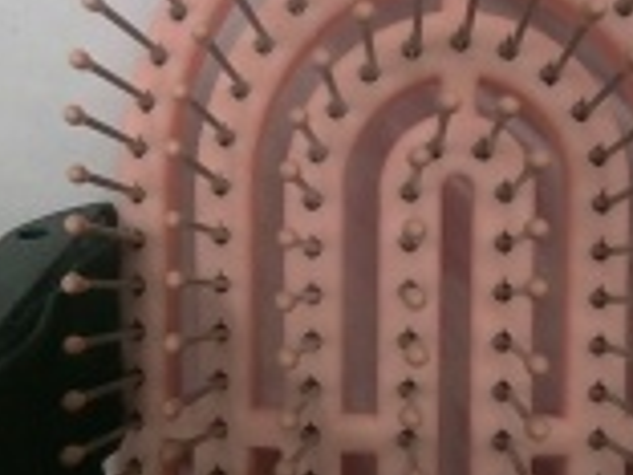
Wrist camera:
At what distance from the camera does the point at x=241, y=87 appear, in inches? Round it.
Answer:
Roughly 3 in.
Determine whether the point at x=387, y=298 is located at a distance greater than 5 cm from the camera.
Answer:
Yes.
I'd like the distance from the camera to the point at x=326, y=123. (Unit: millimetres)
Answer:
Roughly 80 mm.
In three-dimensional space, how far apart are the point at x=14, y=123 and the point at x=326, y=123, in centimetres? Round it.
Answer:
Roughly 4 cm.
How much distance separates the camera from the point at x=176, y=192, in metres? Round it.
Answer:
Roughly 0.08 m.
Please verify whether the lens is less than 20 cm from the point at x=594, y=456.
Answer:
Yes.
